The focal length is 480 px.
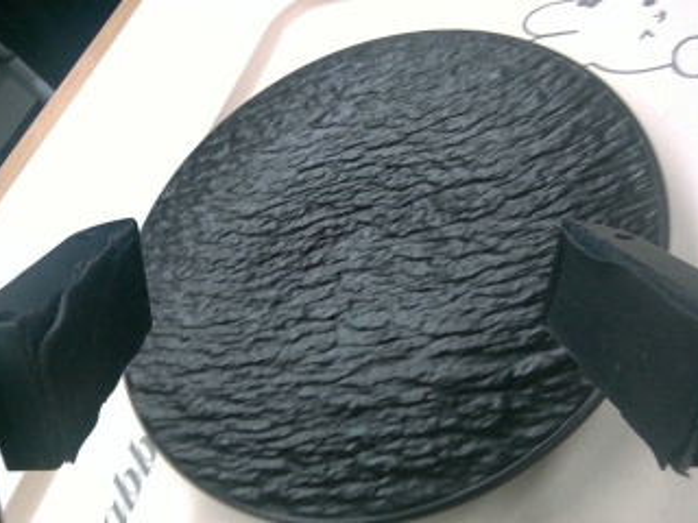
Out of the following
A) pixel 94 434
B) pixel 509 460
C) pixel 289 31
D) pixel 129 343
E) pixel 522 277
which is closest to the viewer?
pixel 129 343

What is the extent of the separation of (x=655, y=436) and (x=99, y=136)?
0.40m

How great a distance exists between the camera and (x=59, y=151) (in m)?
0.38

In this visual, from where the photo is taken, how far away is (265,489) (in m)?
0.14

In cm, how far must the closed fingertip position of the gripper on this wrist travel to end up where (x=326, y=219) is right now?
9.1

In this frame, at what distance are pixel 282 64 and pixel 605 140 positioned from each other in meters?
0.21

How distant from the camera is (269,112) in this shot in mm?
239

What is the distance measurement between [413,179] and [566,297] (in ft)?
0.35

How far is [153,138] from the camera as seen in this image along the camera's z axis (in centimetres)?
32.9

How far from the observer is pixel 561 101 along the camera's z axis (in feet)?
0.58

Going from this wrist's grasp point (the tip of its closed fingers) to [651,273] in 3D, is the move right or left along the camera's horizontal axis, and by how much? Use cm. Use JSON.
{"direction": "right", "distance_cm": 5.0}

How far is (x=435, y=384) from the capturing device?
14.5 cm

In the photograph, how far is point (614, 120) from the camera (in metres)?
0.16

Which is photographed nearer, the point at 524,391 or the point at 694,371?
the point at 694,371

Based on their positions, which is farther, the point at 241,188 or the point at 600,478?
the point at 241,188

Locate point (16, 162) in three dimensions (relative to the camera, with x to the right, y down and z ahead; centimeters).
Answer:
(-30.0, -9.0, 40.4)

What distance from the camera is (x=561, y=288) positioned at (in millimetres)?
95

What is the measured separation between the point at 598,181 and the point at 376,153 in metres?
0.09

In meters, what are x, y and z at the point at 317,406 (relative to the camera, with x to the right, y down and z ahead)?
(-0.011, 0.048, 0.156)

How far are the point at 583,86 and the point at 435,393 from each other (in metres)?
0.12

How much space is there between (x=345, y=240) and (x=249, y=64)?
0.580 feet

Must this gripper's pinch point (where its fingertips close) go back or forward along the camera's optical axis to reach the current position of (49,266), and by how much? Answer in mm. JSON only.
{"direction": "back", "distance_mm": 34}

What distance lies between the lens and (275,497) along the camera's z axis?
0.14 meters

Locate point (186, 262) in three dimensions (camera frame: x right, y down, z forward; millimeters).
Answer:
(-74, 1, 209)

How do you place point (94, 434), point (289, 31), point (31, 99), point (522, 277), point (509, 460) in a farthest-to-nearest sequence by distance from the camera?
point (31, 99)
point (289, 31)
point (94, 434)
point (522, 277)
point (509, 460)

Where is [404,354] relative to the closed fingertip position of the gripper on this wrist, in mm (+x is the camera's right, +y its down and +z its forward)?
(21, 35, 47)

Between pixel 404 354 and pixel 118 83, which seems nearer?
pixel 404 354
